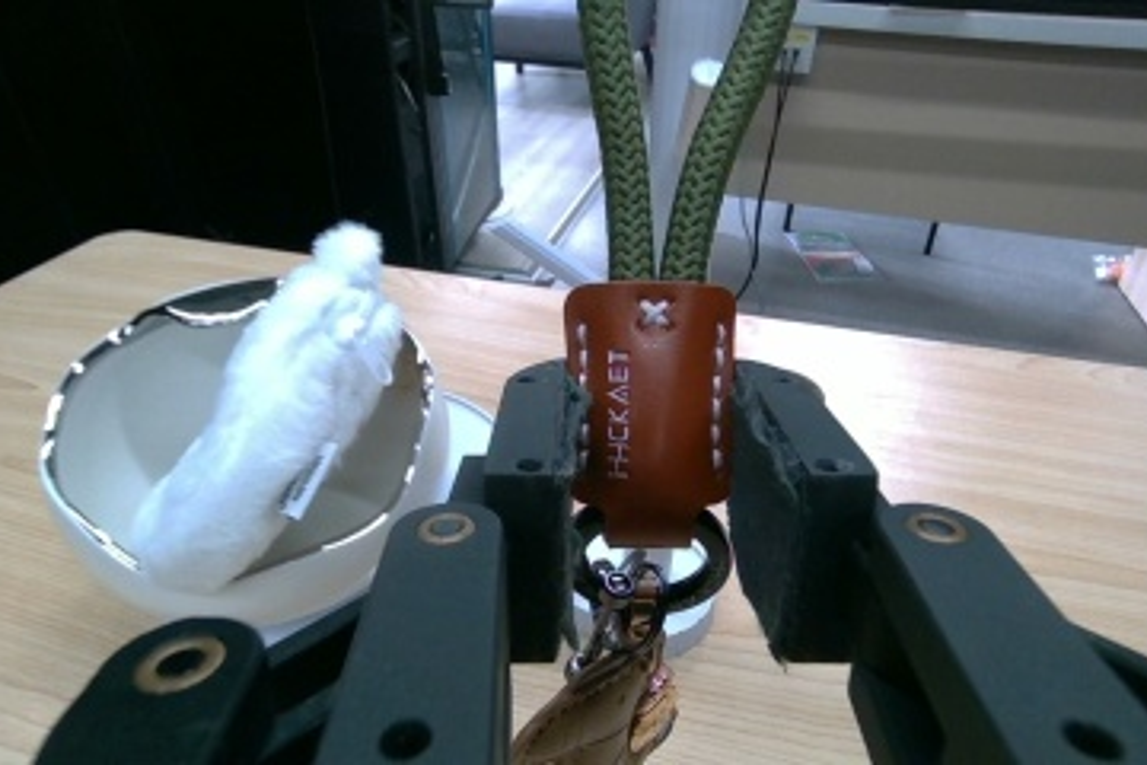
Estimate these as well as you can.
(1) Does the white plush toy have a width larger than 1.9 cm?
Solution: Yes.
